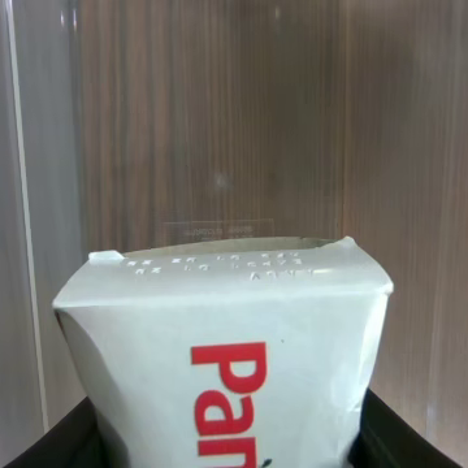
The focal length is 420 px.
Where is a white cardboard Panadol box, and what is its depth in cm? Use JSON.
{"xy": [224, 330], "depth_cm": 6.5}
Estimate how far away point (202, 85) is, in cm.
17.7
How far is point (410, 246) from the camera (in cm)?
20.6
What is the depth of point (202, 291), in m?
0.065
